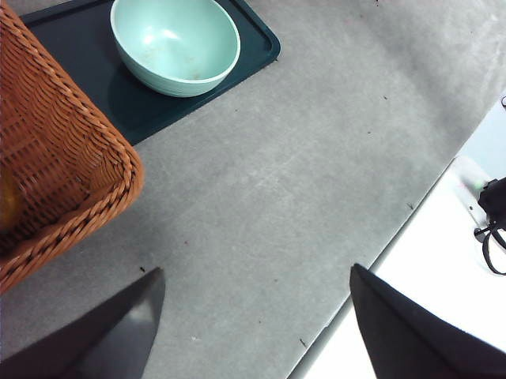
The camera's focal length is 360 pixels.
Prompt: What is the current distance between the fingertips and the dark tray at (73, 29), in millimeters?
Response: About 360 millimeters.

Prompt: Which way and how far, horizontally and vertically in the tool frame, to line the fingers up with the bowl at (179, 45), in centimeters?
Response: Left by 8.8 centimeters / up by 8.2 centimeters.

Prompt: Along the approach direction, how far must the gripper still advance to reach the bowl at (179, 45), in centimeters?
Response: About 32.3 centimeters.

